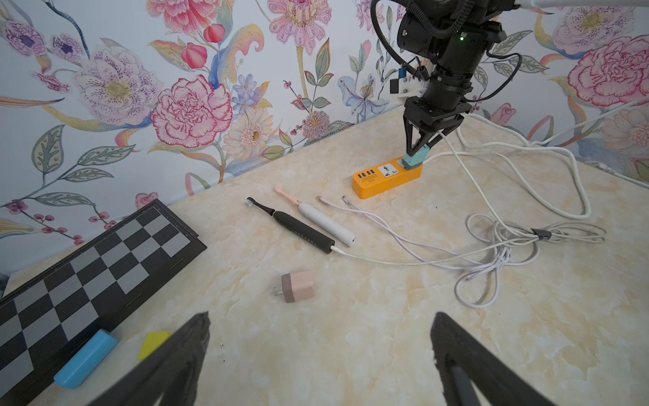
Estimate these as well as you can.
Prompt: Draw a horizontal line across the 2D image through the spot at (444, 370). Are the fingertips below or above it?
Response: The fingertips appear above the spot at (444, 370) in the 2D image.

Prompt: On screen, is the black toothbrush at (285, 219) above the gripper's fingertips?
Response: Yes.

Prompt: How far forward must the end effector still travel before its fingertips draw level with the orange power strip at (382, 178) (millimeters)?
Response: It's 384 mm.

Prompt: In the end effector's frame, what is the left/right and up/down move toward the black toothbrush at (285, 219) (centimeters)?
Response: Go 6.9 cm left and 14.2 cm down.

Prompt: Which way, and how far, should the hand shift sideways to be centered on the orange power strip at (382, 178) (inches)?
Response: It's 5.0 in right.

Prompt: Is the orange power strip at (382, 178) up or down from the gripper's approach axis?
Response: The gripper should go down.

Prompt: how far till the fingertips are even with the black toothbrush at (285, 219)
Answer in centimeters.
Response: Approx. 30.9 cm.

